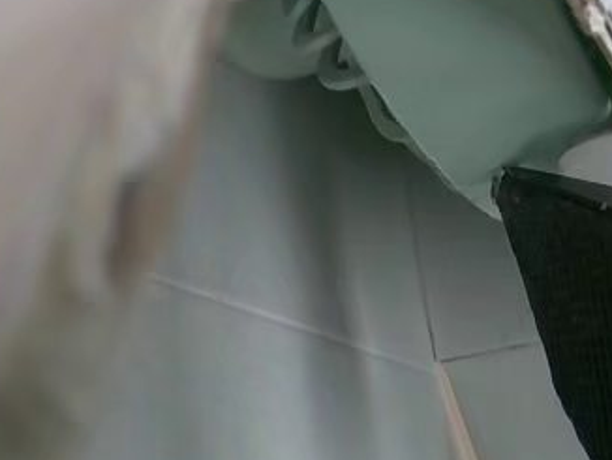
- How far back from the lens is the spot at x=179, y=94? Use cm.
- approx. 5.9 centimetres
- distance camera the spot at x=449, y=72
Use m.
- approx. 0.093 metres
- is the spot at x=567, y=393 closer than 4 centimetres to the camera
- no
